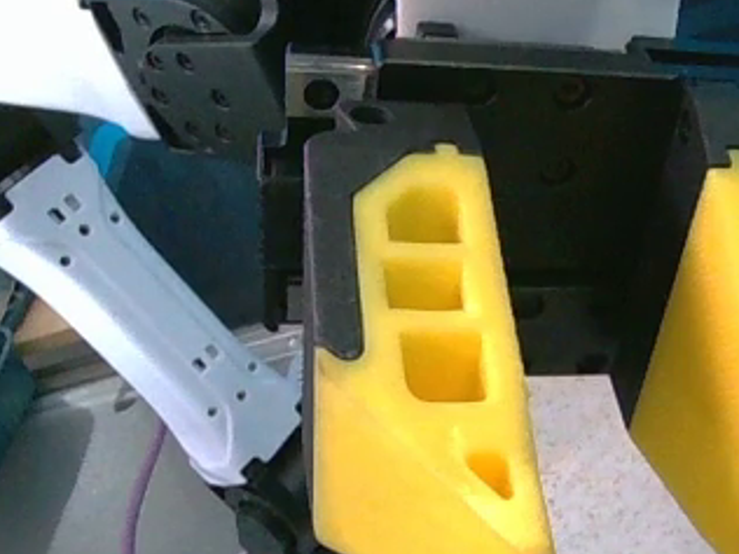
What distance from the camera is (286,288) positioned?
0.572 ft

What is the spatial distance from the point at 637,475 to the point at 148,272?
13.36 inches

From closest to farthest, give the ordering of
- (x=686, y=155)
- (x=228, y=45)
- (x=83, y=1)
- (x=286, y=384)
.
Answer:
(x=686, y=155)
(x=228, y=45)
(x=83, y=1)
(x=286, y=384)

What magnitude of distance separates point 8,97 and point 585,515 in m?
0.422

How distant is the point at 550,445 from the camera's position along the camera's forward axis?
0.653 metres

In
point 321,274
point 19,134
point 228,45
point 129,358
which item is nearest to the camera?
point 321,274

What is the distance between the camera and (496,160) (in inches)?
6.15

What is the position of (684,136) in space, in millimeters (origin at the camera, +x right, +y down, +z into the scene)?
(53, -24, 150)

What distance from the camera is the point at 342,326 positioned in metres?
0.115

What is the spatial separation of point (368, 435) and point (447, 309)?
0.023 metres

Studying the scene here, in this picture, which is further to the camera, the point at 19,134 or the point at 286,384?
the point at 286,384

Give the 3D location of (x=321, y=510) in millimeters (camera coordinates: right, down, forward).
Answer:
(-6, 31, 123)

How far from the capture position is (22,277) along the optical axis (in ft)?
1.596

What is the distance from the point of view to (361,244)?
4.86 inches

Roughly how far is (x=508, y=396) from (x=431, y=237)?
0.031 meters

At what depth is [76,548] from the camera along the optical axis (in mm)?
775

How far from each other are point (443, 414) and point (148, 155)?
740 millimetres

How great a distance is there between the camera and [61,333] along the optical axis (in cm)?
98.1

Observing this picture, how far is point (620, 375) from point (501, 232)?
39mm

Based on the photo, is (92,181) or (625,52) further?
(92,181)

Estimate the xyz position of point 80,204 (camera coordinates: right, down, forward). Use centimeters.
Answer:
(-14.2, -3.6, 48.4)

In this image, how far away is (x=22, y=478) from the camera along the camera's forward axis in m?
0.879

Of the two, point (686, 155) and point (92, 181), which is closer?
point (686, 155)
